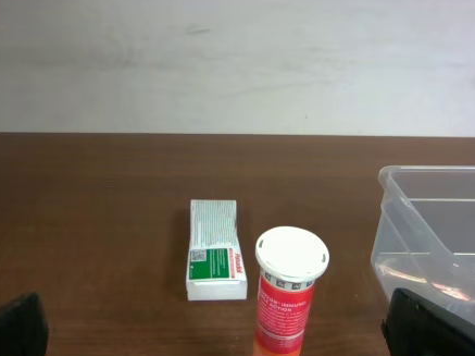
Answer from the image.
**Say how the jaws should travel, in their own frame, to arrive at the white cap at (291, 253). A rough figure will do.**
In gripper coordinates, the offset from the fingertips to the white cap at (291, 253) is 3cm right, 3cm down and 6cm forward.

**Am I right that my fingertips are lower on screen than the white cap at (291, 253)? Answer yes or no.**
Yes.

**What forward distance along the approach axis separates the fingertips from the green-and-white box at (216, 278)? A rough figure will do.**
Looking down the gripper's axis, the fingertips are behind the green-and-white box at (216, 278) by 16cm.

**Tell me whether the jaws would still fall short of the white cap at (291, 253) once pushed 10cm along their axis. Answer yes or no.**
no

